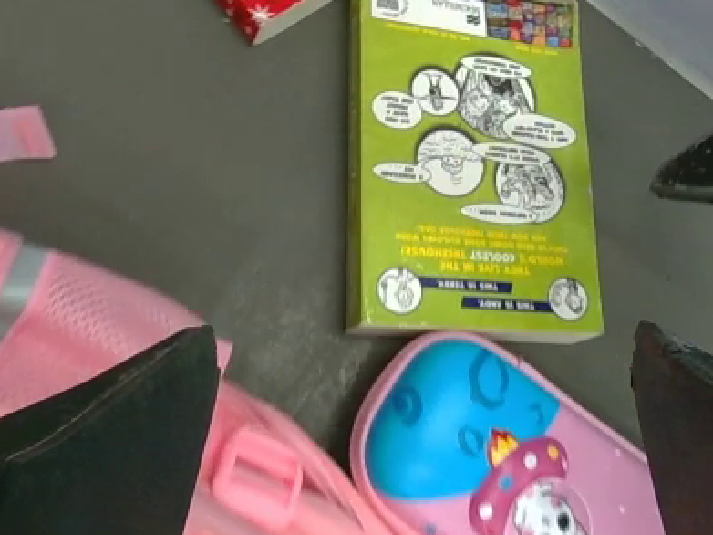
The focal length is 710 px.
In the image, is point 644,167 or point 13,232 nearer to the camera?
point 13,232

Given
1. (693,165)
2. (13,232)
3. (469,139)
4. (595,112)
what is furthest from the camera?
(595,112)

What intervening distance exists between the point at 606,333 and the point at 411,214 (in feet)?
0.46

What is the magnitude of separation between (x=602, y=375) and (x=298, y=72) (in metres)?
0.24

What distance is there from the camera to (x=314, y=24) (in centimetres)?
40.0

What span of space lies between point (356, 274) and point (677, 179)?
0.15m

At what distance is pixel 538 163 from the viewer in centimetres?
38.9

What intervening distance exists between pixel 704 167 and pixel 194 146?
9.43 inches

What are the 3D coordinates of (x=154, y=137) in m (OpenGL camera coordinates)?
(-0.099, 0.064, -0.360)

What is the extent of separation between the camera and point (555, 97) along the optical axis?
0.40m

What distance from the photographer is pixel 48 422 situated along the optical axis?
98 mm

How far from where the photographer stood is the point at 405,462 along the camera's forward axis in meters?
0.31

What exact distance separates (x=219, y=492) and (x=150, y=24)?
0.24 m

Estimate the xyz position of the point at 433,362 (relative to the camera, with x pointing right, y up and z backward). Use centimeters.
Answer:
(3.6, -4.4, -33.0)

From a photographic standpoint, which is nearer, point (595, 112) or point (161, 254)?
point (161, 254)

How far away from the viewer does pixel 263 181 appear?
0.37m

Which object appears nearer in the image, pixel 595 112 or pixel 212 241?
pixel 212 241

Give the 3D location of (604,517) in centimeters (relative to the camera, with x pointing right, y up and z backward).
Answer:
(11.8, -11.9, -33.1)

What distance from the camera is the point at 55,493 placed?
90 millimetres

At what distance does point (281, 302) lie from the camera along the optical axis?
35.7cm

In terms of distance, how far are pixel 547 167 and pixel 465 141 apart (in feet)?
0.16

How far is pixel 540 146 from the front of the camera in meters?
0.39

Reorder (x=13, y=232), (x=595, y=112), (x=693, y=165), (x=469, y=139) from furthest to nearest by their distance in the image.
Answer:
(x=595, y=112) → (x=469, y=139) → (x=13, y=232) → (x=693, y=165)
